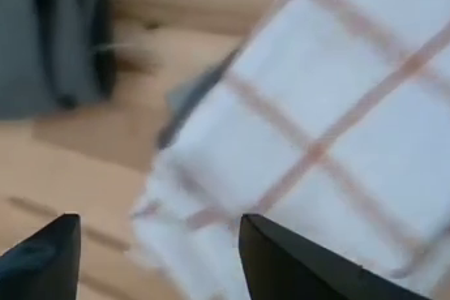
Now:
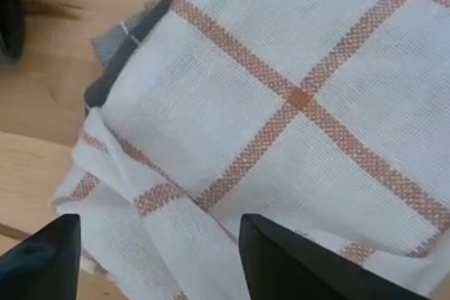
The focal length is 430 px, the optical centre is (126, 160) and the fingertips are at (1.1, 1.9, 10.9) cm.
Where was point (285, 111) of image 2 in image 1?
[305, 161]
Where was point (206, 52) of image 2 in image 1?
[248, 113]
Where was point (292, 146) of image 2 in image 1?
[310, 187]
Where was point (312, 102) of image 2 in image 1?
[325, 156]
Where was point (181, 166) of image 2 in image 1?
[226, 195]
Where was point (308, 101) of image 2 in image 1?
[322, 155]
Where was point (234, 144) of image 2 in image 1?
[266, 181]
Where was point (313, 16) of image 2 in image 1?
[329, 90]
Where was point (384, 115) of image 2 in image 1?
[378, 168]
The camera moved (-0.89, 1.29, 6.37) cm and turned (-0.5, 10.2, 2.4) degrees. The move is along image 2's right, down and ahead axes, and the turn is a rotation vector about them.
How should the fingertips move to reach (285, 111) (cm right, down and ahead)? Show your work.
Match in image 1: (305, 161)
Lens distortion: small
Corrected for the turn = (305, 161) rotated by (0.5, -10.2, -2.4) degrees = (220, 152)
Shift in x = 220 − 285 = -65 px
Pixels from centre = 220 − 126 = 94 px
Depth = (focal length × move right − pixels from centre × move ahead) ÷ shift = (430 × (-0.89) − 94 × 6.37) ÷ (-65) = (-382.7 − 598.78) ÷ (-65) = -981.48 ÷ (-65) = 15.1 cm
Right of the camera = (x − centre x) × depth ÷ focal length = (285 − 126) × 15.1 ÷ 430 = 5.6 cm
Down from the camera = (y − centre y) × depth ÷ focal length = (111 − 160) × 15.1 ÷ 430 = -1.7 cm
From the fingertips = (right, down, depth) − fingertips = (5.6, -1.7, 15.1) − (1.1, 1.9, 10.9) = (4.5, -3.6, 4.2) cm
Would the fingertips close on that exact spot? no
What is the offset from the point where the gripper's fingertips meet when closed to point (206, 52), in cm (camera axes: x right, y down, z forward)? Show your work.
Match in image 1: (248, 113)
Lens distortion: small
Corrected for the turn = (248, 113) rotated by (0.5, -10.2, -2.4) degrees = (167, 107)
Shift in y = 107 − 52 = 55 px
Pixels from centre = 107 − 160 = -53 px
Depth = (focal length × move down − pixels from centre × move ahead) ÷ shift = (430 × 1.29 − (-53) × 6.37) ÷ 55 = (554.7 − (-337.61)) ÷ 55 = 892.31 ÷ 55 = 16.2 cm
Right of the camera = (x − centre x) × depth ÷ focal length = (206 − 126) × 16.2 ÷ 430 = 3.0 cm
Down from the camera = (y − centre y) × depth ÷ focal length = (52 − 160) × 16.2 ÷ 430 = -4.1 cm
From the fingertips = (right, down, depth) − fingertips = (3.0, -4.1, 16.2) − (1.1, 1.9, 10.9) = (1.9, -6.0, 5.3) cm
Would the fingertips close on that exact spot? no
